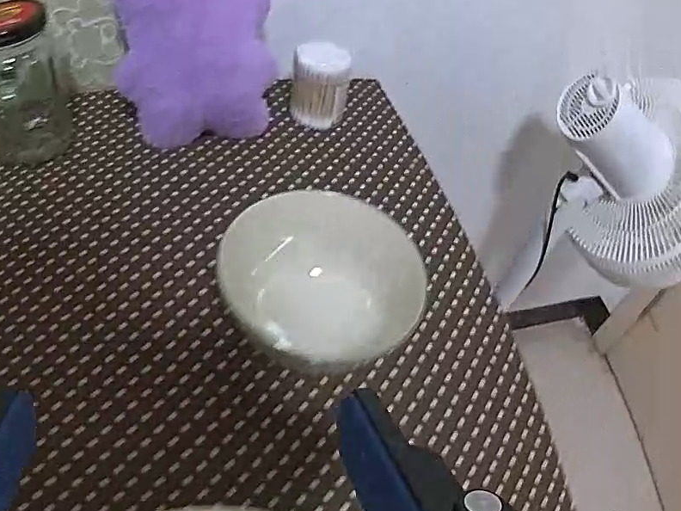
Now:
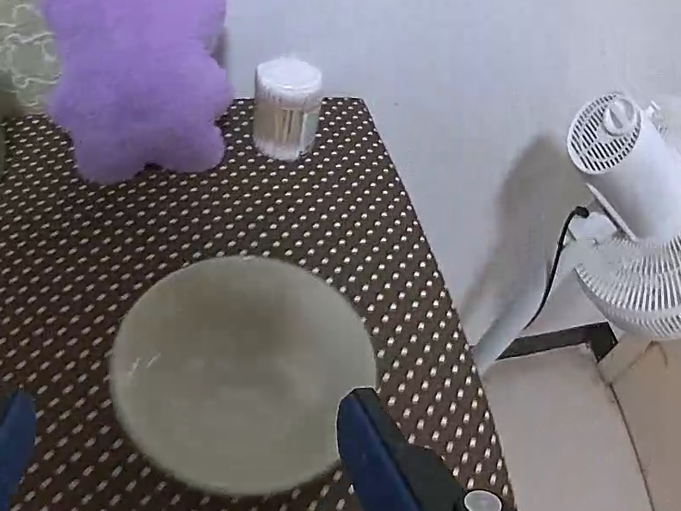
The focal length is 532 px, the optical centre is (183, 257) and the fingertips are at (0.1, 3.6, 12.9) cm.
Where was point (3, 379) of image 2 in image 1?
[71, 329]
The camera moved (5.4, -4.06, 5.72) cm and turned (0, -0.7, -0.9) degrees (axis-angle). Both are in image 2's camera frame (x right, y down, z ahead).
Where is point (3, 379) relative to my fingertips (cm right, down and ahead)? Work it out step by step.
In image 1: (71, 329)
Lens distortion: too large to triangulate
Estimated depth: about 31.1 cm
Right of the camera: about -11.2 cm
Down from the camera: about 7.6 cm
Offset = (right, down, depth) - fingertips = (-11.2, 7.6, 31.1) - (0.1, 3.6, 12.9) = (-11.3, 4.0, 18.2) cm
Between the fingers? no
